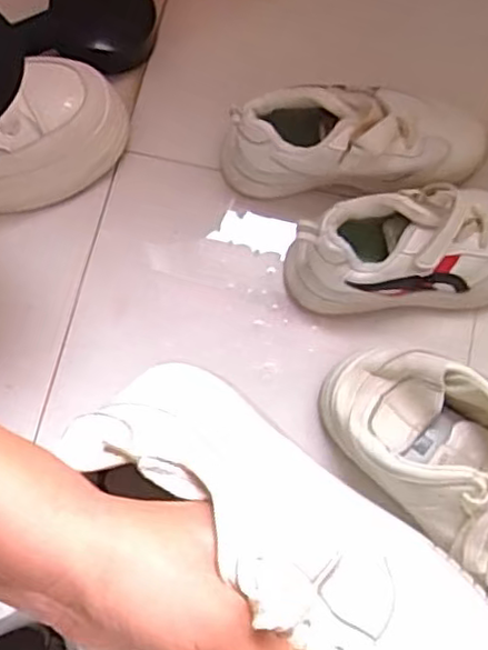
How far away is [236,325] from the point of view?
527 millimetres

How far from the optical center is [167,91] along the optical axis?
575mm

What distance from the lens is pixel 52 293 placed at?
1.759ft

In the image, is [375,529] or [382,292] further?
[382,292]

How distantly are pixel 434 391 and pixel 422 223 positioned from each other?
111mm

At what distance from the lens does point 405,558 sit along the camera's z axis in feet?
0.980

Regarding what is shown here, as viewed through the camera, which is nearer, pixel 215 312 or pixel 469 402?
pixel 469 402

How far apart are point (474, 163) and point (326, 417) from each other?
0.216m

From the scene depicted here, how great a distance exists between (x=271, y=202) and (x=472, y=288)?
16.5cm

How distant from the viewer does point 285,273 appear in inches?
20.44

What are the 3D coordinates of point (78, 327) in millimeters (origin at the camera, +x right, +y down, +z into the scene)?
(-123, 2, 532)

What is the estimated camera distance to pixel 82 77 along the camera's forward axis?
513 millimetres

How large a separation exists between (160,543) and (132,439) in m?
0.049

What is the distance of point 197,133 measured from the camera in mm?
561

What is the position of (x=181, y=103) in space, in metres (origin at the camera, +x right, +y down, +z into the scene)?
(-0.050, -0.176, 0.573)

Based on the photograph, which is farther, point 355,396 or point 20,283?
point 20,283

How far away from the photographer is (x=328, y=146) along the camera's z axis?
49.0cm

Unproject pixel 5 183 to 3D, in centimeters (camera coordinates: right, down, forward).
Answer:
(-16.9, -10.0, 51.0)

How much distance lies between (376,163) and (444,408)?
174mm

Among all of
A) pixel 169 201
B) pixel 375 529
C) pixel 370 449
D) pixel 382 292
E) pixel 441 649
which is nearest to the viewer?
pixel 441 649

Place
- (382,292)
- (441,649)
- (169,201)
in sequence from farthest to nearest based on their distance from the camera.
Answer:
(169,201)
(382,292)
(441,649)

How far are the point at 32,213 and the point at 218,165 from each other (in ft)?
0.481

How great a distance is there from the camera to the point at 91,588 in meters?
0.245
